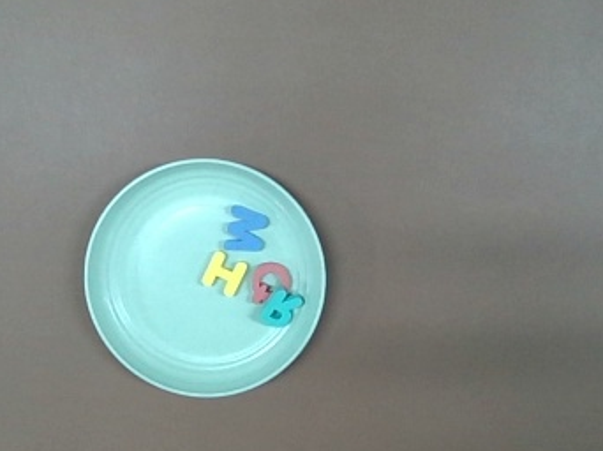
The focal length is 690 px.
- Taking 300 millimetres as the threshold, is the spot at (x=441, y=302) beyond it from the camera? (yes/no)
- yes
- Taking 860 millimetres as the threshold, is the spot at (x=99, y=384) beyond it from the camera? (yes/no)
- no
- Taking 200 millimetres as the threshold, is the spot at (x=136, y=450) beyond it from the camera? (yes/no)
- yes
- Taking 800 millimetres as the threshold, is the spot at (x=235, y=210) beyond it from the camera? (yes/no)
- no
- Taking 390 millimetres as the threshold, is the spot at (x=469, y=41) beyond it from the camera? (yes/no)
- yes
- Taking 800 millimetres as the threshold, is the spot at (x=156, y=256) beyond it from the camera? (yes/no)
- no
